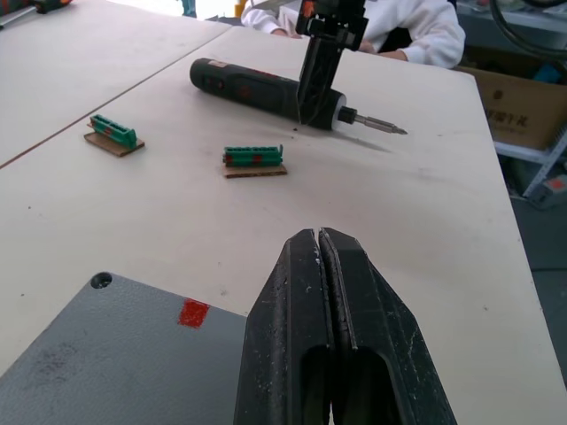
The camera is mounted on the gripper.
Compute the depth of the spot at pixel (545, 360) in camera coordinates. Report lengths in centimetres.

18.8

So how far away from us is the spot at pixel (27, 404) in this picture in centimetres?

9.9

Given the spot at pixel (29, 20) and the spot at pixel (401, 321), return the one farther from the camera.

spot at pixel (29, 20)

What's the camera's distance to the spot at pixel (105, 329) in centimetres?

11.8

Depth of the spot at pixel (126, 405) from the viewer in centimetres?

10.1

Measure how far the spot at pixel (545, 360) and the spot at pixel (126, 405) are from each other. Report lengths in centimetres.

20.9

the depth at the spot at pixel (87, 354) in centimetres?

11.1

